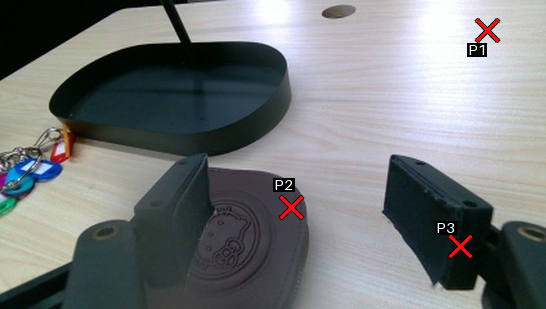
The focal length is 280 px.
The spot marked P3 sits 67 mm from the camera.
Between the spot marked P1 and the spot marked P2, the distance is 305 mm.
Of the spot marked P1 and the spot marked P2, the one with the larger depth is the spot marked P1.
